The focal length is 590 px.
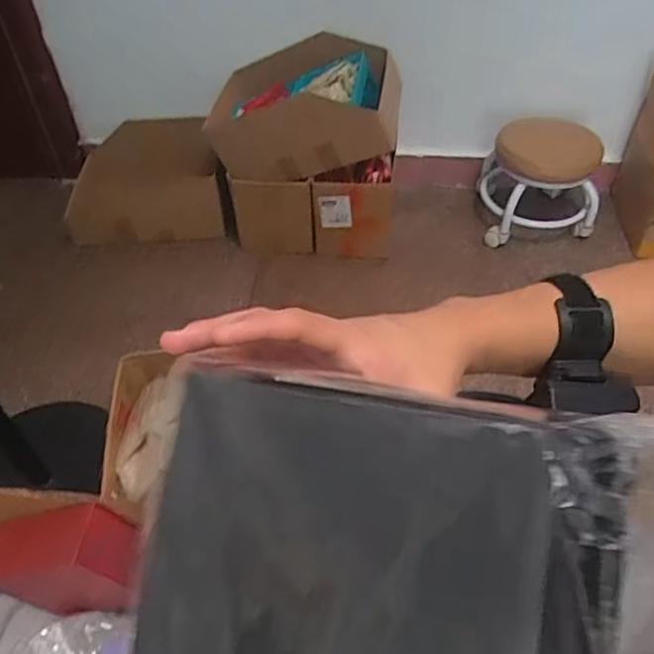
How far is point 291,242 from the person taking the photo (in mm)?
1608

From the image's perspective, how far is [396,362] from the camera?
0.333m

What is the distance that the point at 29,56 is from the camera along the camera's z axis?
1.632m

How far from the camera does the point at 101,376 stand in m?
1.378

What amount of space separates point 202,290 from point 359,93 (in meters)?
0.655

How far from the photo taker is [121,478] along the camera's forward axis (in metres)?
1.002

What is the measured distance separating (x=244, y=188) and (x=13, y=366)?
2.240ft

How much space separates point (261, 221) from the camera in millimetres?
1556

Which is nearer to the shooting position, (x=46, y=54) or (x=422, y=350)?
(x=422, y=350)

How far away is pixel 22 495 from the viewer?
654 millimetres

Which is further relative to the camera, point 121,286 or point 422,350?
point 121,286

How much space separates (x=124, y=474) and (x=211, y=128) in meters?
0.833

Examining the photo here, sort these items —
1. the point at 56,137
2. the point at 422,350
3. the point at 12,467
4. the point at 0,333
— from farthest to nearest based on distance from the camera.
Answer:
the point at 56,137 → the point at 0,333 → the point at 12,467 → the point at 422,350

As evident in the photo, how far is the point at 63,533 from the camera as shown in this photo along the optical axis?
2.452ft

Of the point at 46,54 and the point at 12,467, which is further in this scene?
the point at 46,54

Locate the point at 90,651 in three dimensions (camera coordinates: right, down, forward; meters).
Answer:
(-0.270, 0.371, 0.678)

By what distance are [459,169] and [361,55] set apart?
53.0 cm

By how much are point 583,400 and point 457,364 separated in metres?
0.098

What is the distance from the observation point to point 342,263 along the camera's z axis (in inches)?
65.19

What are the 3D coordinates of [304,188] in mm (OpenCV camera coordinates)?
(-56, -346, 1487)

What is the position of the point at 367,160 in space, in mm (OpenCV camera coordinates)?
(102, -423, 1505)

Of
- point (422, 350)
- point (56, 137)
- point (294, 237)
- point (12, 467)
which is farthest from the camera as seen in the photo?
point (56, 137)

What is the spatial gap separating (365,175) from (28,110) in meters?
1.042
